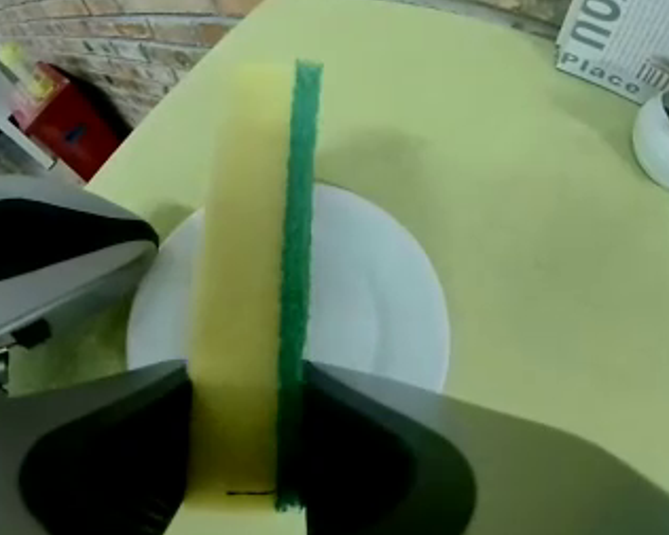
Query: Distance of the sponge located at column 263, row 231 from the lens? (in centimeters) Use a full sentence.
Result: In this image, the depth of the sponge located at column 263, row 231 is roughly 9.8 centimeters.
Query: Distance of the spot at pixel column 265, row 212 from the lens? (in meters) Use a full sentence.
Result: The distance between the lens and the spot at pixel column 265, row 212 is 0.099 meters.
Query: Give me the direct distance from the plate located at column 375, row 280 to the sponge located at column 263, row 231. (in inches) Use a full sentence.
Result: Measured in 3D, the distance from the plate located at column 375, row 280 to the sponge located at column 263, row 231 is 2.9 inches.
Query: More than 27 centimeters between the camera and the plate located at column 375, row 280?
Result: No
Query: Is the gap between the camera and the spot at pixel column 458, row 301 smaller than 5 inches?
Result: No
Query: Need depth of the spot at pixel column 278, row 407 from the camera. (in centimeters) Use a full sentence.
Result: The z-distance from the camera to the spot at pixel column 278, row 407 is 8.9 centimeters.
